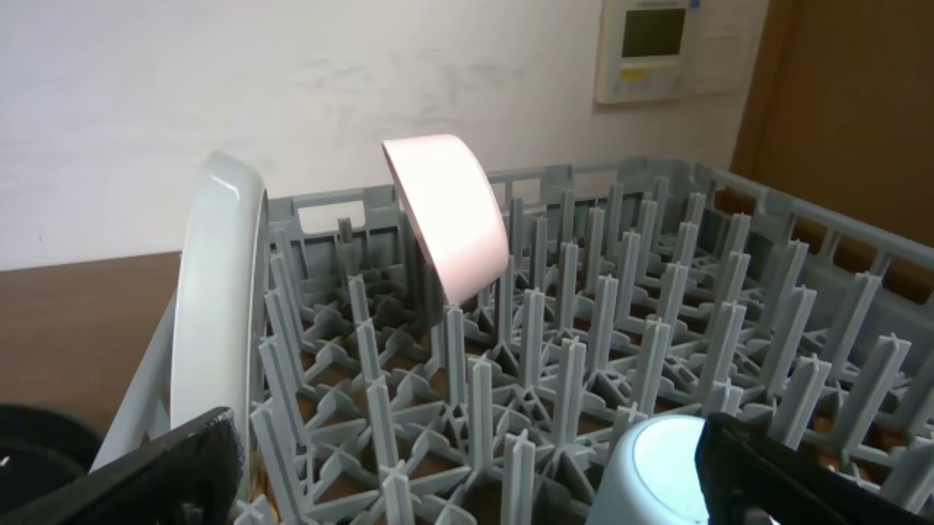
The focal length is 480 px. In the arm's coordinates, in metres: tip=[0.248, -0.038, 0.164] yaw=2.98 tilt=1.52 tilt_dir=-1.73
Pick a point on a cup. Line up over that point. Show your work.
Cup: at (658, 467)
Spot straight below the gripper: below the picture
Error right in the picture: about 0.069 m
Error up in the picture: about 0.050 m
Picture right, in the arm's axes = (cos(yaw), sin(yaw)) = (cos(2.98), sin(2.98)) = (-0.987, 0.161)
Picture up, in the arm's axes = (-sin(yaw), cos(yaw)) = (-0.161, -0.987)
Move = error right * picture right + error up * picture up = 0.069 * (-0.987, 0.161) + 0.050 * (-0.161, -0.987) = (-0.076, -0.038) m
Target = tip + move = (0.248, -0.038) + (-0.076, -0.038) = (0.172, -0.076) m
Distance to move = sqrt((-0.076)^2 + (-0.038)^2) = 0.085 m
Lined up to begin with (within 0.02 m)? 0.085 >= 0.02, so no
